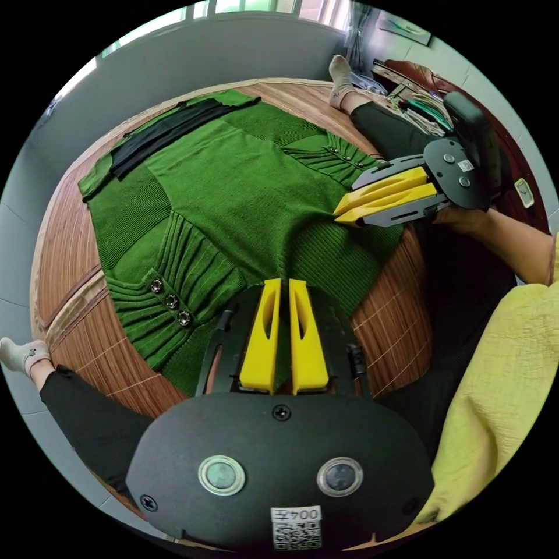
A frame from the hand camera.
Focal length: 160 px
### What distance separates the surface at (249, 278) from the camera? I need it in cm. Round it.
It's roughly 18 centimetres from the lens.

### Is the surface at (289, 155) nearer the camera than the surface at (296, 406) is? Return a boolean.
False

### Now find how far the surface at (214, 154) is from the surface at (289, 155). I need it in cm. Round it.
13 centimetres

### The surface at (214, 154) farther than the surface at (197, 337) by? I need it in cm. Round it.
Roughly 6 centimetres.

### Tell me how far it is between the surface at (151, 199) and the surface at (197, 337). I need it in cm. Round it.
My estimate is 23 centimetres.

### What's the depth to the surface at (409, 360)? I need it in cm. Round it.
Looks like 21 centimetres.

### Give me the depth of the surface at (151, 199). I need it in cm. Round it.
Its depth is about 20 centimetres.

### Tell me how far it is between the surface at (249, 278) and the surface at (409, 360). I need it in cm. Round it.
Around 28 centimetres, point to point.

